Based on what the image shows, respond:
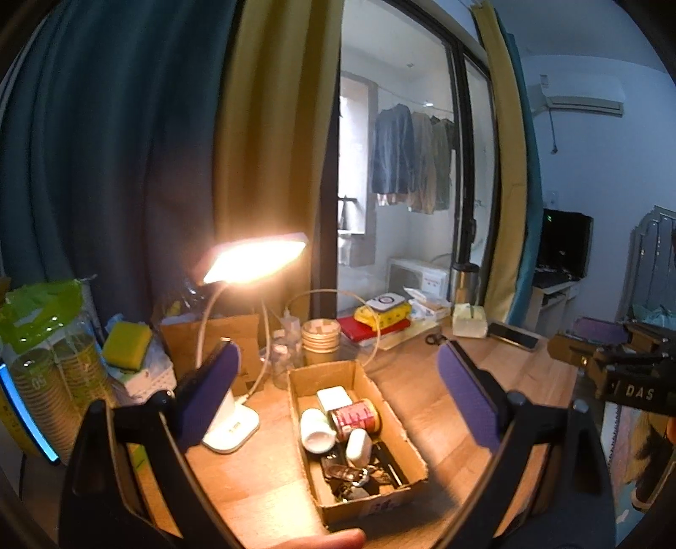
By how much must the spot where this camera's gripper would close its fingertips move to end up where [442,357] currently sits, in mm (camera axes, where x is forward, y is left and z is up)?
(-26, -48, -3)

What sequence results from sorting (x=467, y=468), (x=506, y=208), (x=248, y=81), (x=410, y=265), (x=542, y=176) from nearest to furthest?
(x=467, y=468) → (x=248, y=81) → (x=506, y=208) → (x=542, y=176) → (x=410, y=265)

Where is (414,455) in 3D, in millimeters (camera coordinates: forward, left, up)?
(234, -91, -212)

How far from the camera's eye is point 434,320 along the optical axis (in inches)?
27.78

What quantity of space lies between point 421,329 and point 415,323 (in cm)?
2.5

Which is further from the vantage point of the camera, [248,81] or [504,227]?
[504,227]

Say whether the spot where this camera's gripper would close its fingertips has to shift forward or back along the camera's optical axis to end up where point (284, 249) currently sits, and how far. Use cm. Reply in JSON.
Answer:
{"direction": "forward", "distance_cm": 15.7}

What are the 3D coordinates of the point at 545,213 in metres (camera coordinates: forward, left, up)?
(1.440, -1.593, 0.452)

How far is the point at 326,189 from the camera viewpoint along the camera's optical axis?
0.685m

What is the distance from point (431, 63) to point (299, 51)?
5.091 ft

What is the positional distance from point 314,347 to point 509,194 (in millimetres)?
1190

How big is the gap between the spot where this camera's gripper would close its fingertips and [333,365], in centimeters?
32.5

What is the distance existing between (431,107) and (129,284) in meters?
2.103

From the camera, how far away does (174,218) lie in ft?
1.241

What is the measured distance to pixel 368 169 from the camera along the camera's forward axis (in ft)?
6.358

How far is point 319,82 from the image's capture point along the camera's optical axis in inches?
18.07

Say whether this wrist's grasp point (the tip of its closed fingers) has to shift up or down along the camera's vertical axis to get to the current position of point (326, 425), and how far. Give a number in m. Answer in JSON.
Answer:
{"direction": "down", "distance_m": 0.167}

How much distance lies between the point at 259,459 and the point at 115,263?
0.413 m

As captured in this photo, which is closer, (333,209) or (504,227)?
(333,209)

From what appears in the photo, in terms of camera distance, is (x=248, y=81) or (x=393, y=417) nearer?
(x=393, y=417)

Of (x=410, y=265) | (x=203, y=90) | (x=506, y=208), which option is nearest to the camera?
(x=203, y=90)

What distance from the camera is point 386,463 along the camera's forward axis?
0.866ft

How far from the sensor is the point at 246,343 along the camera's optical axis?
1.338 feet

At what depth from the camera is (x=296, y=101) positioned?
471 millimetres

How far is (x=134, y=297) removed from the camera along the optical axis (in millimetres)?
379

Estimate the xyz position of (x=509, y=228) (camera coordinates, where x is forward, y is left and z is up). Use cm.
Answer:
(105.0, -85.5, 21.9)

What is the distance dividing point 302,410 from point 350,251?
218.8 cm
